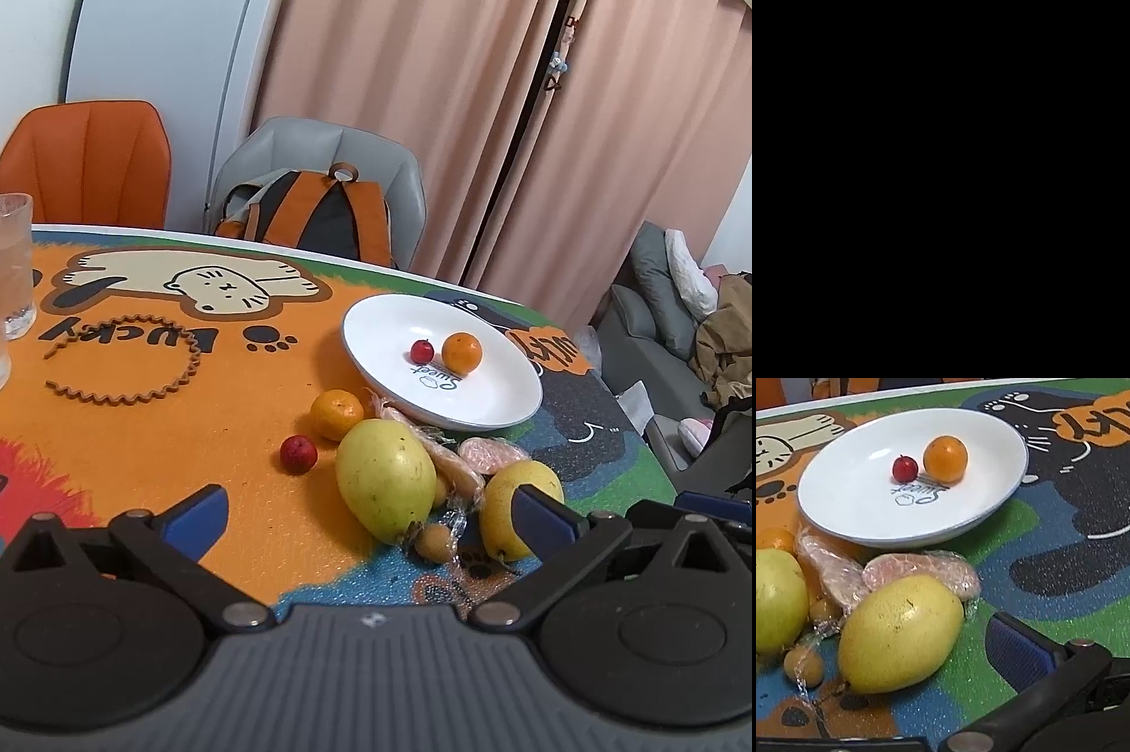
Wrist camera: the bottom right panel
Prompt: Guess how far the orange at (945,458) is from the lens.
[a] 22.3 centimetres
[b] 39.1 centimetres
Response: [b] 39.1 centimetres

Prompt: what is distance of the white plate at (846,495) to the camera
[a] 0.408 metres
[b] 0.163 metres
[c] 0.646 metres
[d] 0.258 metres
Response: [a] 0.408 metres

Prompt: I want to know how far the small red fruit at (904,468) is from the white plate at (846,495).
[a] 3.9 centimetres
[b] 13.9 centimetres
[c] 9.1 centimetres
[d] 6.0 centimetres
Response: [d] 6.0 centimetres

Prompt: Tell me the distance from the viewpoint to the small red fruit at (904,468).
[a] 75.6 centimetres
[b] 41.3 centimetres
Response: [b] 41.3 centimetres

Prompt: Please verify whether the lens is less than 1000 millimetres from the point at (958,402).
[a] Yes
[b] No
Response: [a] Yes

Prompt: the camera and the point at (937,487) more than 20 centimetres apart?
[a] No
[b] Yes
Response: [b] Yes

